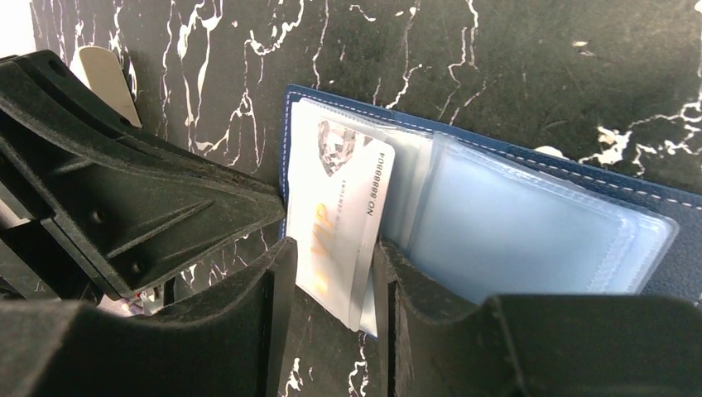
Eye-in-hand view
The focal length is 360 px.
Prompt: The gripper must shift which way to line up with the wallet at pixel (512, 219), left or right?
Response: Right, I think.

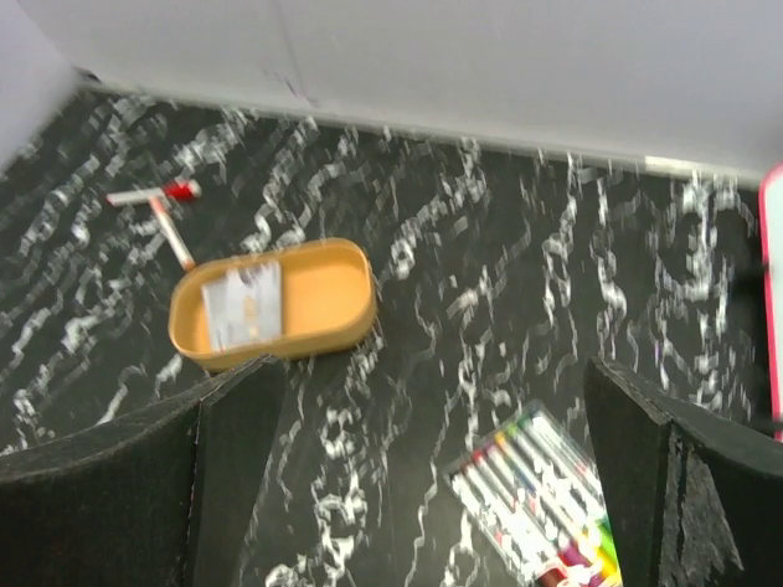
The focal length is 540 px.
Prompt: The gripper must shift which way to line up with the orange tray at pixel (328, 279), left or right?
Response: Left, I think.

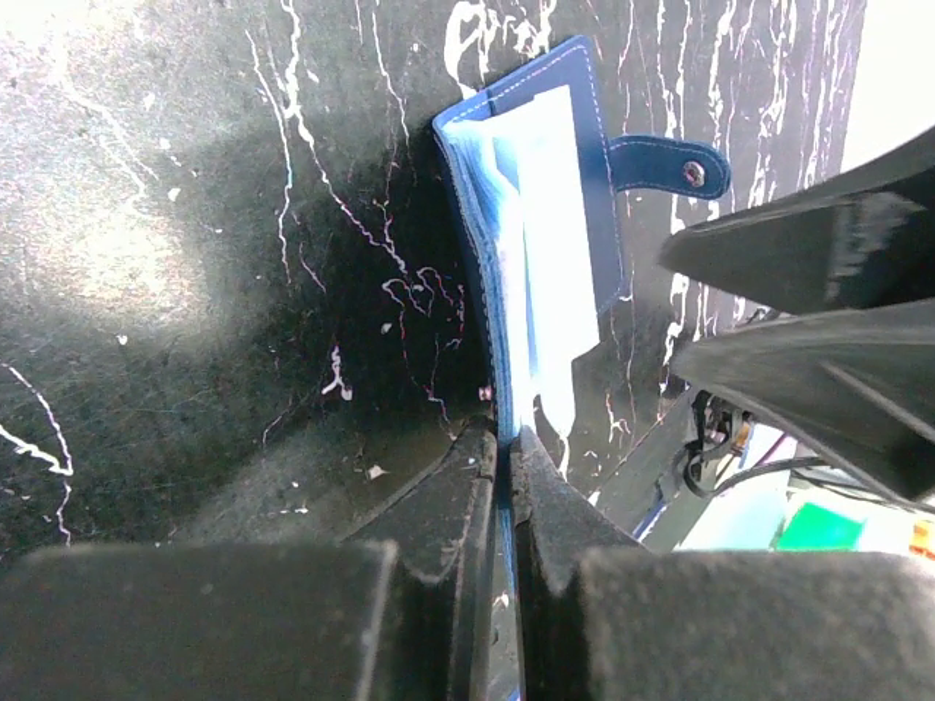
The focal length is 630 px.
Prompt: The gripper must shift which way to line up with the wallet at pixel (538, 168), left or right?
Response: Right, I think.

